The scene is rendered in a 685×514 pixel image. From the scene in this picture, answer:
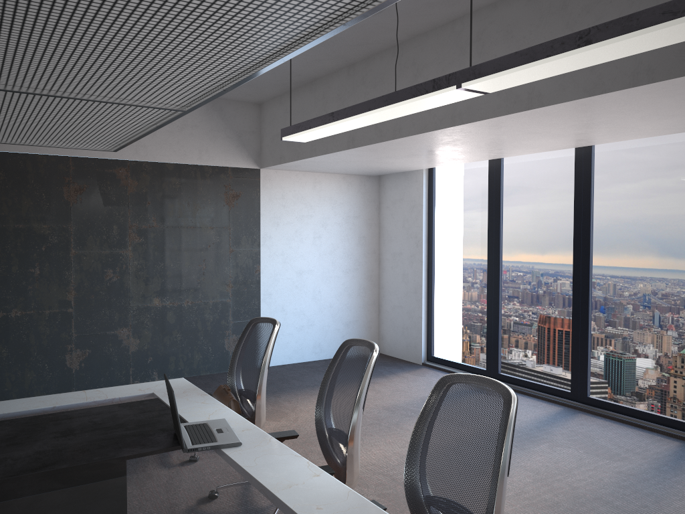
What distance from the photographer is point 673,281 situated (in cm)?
510

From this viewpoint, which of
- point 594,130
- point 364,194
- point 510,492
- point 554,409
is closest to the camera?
point 510,492

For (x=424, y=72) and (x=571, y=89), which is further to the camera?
(x=424, y=72)

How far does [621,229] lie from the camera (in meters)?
5.49

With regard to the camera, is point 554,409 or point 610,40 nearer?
point 610,40

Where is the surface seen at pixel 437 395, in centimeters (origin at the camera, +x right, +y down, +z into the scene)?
(38, 55, 237)

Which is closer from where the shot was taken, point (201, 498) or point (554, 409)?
point (201, 498)

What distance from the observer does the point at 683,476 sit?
13.9 feet

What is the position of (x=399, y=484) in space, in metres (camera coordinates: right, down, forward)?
(0.39, 1.56, 4.07)

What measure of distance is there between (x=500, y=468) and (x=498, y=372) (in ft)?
16.3

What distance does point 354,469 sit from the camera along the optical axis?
2.84 metres

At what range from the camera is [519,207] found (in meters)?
6.50

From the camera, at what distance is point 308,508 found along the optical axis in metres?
2.09

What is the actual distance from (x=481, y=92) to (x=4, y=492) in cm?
277

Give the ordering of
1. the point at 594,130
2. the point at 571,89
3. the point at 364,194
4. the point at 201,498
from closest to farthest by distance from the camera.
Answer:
the point at 201,498 → the point at 571,89 → the point at 594,130 → the point at 364,194

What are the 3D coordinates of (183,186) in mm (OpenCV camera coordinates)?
(-1875, -833, 7003)

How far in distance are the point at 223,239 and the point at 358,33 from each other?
11.0 feet

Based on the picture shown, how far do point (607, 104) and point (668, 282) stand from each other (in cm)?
214

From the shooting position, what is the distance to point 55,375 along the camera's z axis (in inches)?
249

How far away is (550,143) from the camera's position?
538 cm

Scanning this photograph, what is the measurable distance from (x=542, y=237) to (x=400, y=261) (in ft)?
7.62

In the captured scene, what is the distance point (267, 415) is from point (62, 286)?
2.67 metres

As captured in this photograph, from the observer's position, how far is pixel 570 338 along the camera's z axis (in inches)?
236
